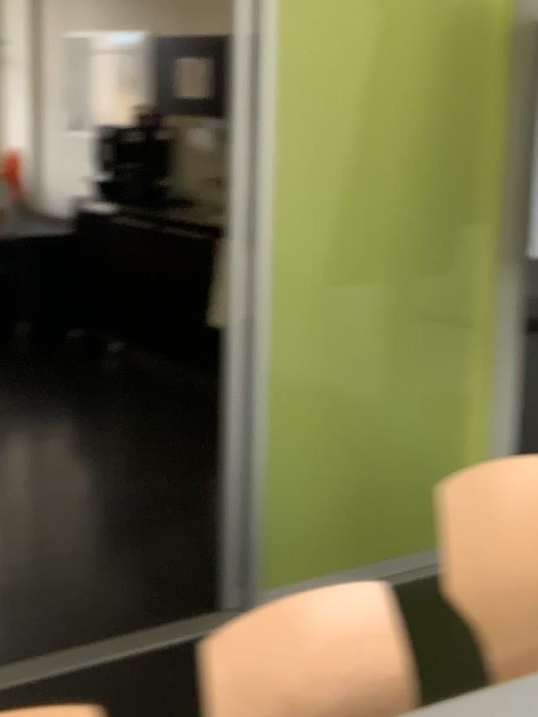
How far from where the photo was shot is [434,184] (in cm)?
428

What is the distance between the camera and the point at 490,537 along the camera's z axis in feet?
9.42

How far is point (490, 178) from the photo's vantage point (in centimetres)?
440

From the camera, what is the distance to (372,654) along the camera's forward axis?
2.19 m

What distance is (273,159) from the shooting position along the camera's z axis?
3921 mm

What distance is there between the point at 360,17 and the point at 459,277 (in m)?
0.95

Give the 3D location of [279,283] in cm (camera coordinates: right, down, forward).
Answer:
(3, -23, 401)

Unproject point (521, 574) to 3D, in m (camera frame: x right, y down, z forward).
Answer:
(0.55, 0.47, 2.90)

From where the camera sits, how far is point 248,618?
207 cm

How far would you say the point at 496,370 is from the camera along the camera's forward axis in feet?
15.1

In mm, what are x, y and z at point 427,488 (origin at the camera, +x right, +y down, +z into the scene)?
(538, 437, 4508)

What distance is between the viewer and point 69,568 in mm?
4438

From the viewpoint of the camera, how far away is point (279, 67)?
3861 mm
